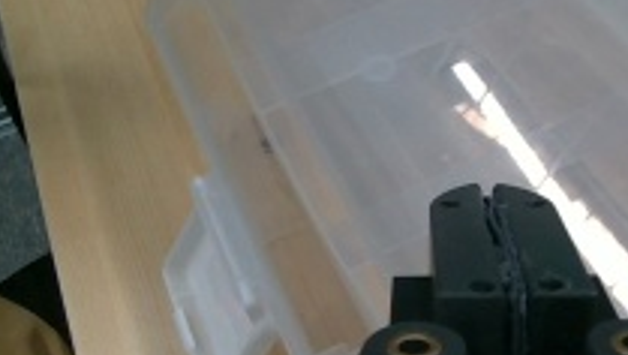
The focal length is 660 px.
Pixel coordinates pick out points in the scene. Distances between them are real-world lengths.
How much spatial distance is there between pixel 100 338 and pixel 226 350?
113 millimetres

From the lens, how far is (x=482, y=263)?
85 mm

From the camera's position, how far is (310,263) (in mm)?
334

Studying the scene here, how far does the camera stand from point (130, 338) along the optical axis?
0.335m

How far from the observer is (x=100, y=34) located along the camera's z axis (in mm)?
495

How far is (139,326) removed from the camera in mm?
338

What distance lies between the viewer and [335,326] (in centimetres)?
31.2

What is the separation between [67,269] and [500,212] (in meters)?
0.309

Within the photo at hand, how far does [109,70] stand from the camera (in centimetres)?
46.8

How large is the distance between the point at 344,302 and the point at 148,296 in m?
0.101

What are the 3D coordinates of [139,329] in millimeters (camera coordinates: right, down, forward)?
(-82, 74, 337)

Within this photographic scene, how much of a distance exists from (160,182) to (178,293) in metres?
0.131

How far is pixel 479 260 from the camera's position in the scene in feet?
0.280

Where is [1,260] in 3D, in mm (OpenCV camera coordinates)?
(-487, 133, 1144)

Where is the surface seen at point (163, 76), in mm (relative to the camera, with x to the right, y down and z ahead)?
(-95, -66, 456)

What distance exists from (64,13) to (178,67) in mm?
245

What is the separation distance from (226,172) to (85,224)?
0.154m

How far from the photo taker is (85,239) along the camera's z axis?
14.93 inches
